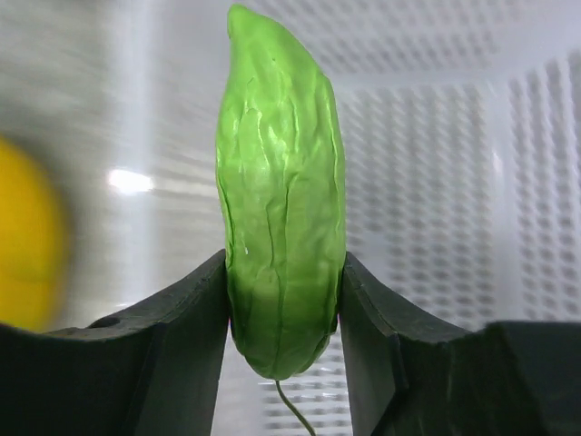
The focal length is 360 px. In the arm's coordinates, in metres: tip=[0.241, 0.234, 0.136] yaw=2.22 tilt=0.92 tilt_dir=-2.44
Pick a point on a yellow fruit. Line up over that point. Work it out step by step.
Yellow fruit: at (33, 229)
Where the gripper would land: (284, 260)
Gap right in the picture ≈ -0.200 m
Gap up in the picture ≈ 0.013 m
Picture right, in the arm's axes = (cos(yaw), sin(yaw)) = (cos(2.22), sin(2.22)) = (-0.605, 0.797)
Picture up, in the arm's axes = (-sin(yaw), cos(yaw)) = (-0.797, -0.605)
Move = gap right · picture right + gap up · picture up = -0.200 · (-0.605, 0.797) + 0.013 · (-0.797, -0.605) = (0.111, -0.167) m
Goal = tip + move = (0.241, 0.234) + (0.111, -0.167) = (0.352, 0.067) m
Length of the move = √(0.111² + (-0.167)²) = 0.201 m
Lined up already (within 0.02 m)? 0.201 ≥ 0.02, so no
